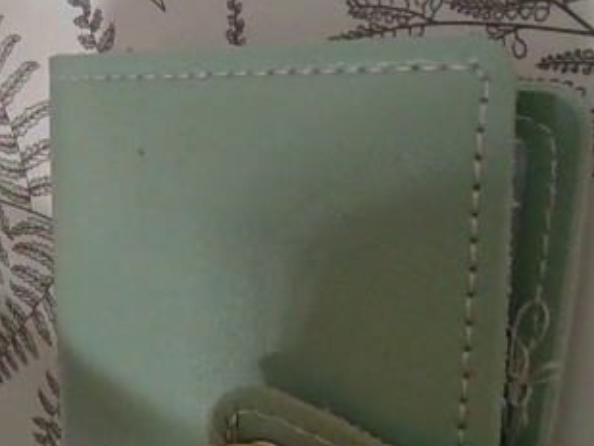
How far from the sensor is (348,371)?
8.7 cm

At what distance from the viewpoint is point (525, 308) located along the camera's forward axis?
86mm

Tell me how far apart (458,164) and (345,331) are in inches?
0.90

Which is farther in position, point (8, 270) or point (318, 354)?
point (8, 270)

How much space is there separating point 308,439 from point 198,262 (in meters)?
0.026

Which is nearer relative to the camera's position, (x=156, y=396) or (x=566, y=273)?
(x=566, y=273)

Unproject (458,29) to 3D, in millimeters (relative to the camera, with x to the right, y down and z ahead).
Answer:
(20, -24, 94)

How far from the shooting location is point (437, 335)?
0.267 feet

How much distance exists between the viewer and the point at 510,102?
2.97 inches

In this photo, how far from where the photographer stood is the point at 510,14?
9.1cm

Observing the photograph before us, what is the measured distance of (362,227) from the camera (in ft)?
0.275

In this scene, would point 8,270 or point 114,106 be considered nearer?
point 114,106

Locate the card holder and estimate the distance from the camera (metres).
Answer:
(270,256), 0.091 metres

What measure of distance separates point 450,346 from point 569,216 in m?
0.019

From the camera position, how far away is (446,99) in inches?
3.05

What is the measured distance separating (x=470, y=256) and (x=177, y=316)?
41mm

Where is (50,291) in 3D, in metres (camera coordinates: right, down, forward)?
(-0.048, 0.013, 0.144)

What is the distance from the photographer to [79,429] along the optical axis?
0.384ft
